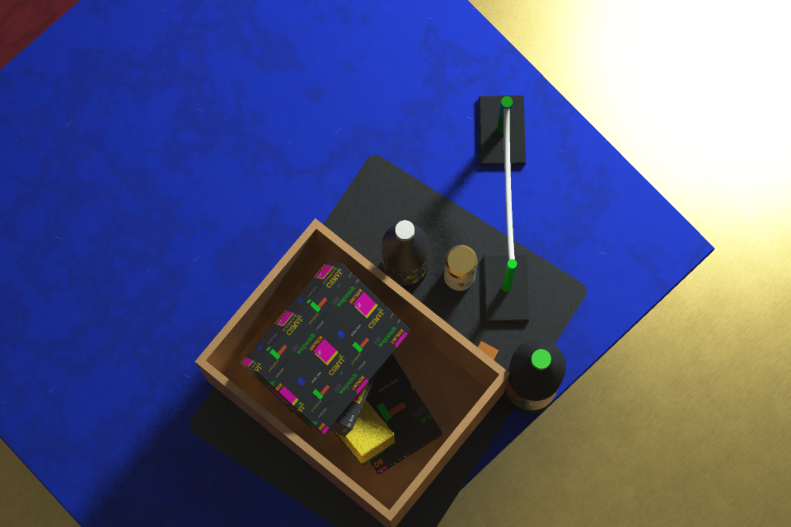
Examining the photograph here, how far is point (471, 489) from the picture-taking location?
4.271 m

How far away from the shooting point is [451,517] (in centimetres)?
425.9

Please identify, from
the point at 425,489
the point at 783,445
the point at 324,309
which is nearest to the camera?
the point at 324,309

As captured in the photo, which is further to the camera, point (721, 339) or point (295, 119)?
point (721, 339)

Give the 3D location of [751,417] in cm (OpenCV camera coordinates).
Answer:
(73.6, 31.8, 429.7)

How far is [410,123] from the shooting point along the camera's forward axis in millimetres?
3595

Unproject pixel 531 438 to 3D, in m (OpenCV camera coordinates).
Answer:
(0.282, 0.362, 4.291)

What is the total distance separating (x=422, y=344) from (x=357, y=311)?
0.887 feet

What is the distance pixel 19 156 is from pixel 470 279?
81.3 centimetres

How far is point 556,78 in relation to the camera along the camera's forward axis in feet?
14.586

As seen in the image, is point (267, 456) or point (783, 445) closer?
point (267, 456)

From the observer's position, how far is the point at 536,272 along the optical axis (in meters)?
3.541

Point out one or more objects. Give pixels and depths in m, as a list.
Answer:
- box [325,346]: 3.257 m

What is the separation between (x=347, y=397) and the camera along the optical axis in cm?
327.9

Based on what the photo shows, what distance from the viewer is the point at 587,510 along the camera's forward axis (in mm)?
4260

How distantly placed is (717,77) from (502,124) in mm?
1072

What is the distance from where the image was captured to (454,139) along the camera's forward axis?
3.589m

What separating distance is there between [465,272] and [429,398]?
0.785 feet
